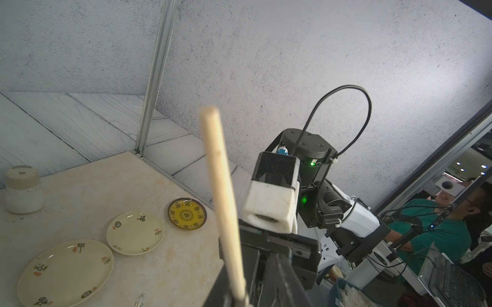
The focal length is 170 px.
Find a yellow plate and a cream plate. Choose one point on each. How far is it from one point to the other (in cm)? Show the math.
Yellow plate: at (187, 212), depth ≈ 68.0 cm
Cream plate: at (135, 230), depth ≈ 53.8 cm
Gap in the image plane ≈ 10.9 cm
Depth gap = 68.0 - 53.8 = 14.2 cm
Distance = √(gap in the image plane² + depth gap²) = √(10.9² + 14.2²) = 17.9 cm
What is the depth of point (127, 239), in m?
0.510
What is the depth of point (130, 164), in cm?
73.3
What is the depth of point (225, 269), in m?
0.079
